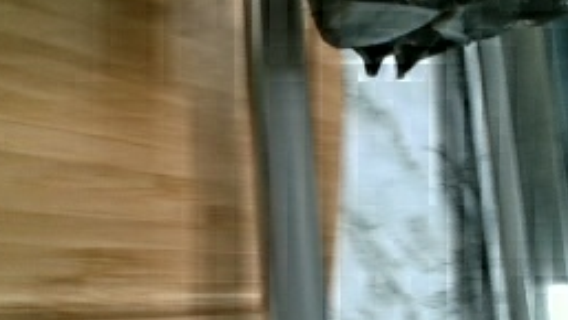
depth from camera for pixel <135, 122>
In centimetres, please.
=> 18.7 centimetres
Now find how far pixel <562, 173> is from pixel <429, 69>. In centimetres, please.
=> 8.3 centimetres
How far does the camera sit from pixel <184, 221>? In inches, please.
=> 7.6 inches
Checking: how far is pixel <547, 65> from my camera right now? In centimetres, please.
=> 32.7 centimetres
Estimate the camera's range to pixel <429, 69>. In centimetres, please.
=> 35.1 centimetres
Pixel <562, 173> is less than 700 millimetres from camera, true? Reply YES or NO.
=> YES
